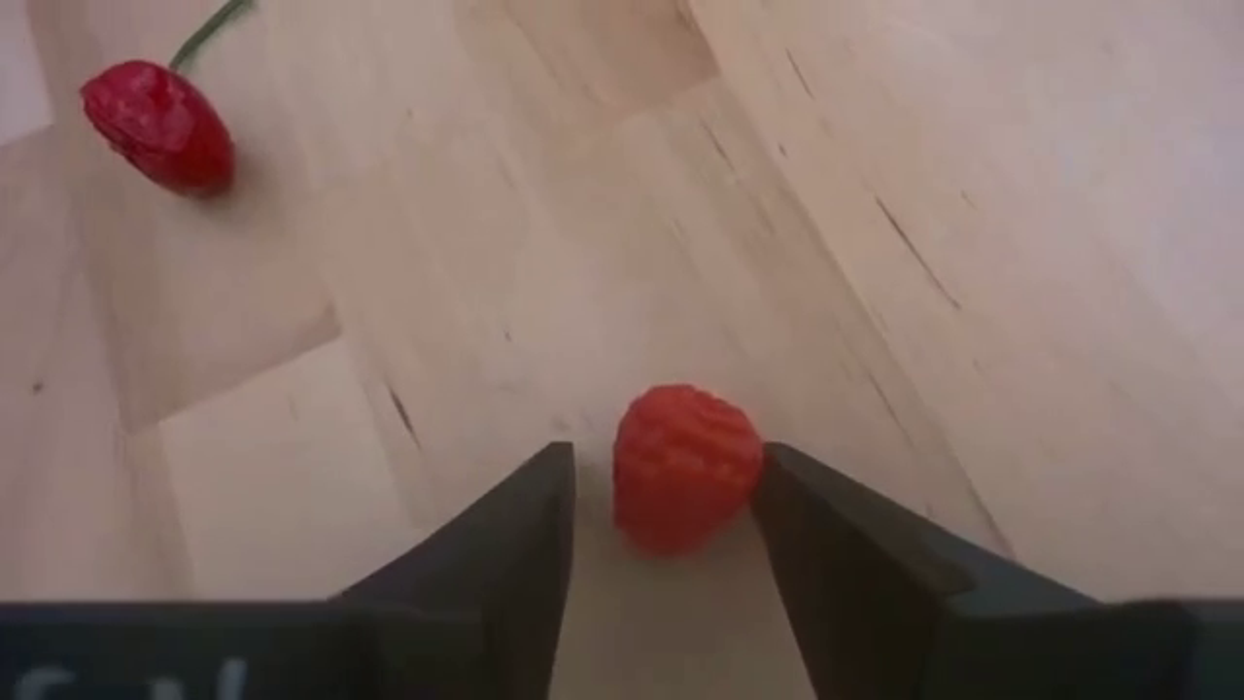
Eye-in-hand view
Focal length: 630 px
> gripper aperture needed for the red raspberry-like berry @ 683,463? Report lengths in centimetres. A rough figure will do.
Maybe 2 centimetres.
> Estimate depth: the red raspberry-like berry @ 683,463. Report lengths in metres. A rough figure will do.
0.10 metres from the camera.
